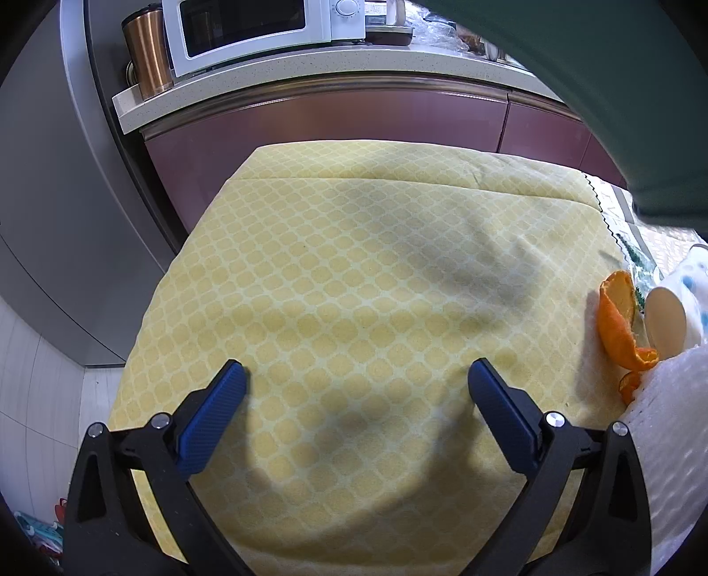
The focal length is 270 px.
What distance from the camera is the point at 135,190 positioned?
0.375 m

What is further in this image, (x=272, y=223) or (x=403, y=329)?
(x=272, y=223)

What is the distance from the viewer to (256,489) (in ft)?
0.267

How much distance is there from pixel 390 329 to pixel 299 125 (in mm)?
424

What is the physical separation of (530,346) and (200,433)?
0.147m

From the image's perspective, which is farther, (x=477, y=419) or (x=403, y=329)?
(x=403, y=329)

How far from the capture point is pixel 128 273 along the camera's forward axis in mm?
453

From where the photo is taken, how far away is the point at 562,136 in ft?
1.501

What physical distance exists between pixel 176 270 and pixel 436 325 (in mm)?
158

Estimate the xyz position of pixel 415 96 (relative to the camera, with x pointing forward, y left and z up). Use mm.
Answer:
(388, -104, 336)

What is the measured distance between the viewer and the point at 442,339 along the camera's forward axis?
4.78 inches

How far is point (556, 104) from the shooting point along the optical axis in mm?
390

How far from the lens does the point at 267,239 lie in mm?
161

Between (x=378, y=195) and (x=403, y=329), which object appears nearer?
(x=403, y=329)

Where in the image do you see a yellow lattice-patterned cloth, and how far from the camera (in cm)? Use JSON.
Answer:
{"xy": [354, 275], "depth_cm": 14.4}

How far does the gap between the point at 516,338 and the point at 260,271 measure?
141mm

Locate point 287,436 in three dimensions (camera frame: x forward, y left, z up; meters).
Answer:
(0.097, 0.028, -0.060)

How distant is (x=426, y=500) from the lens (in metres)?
0.079
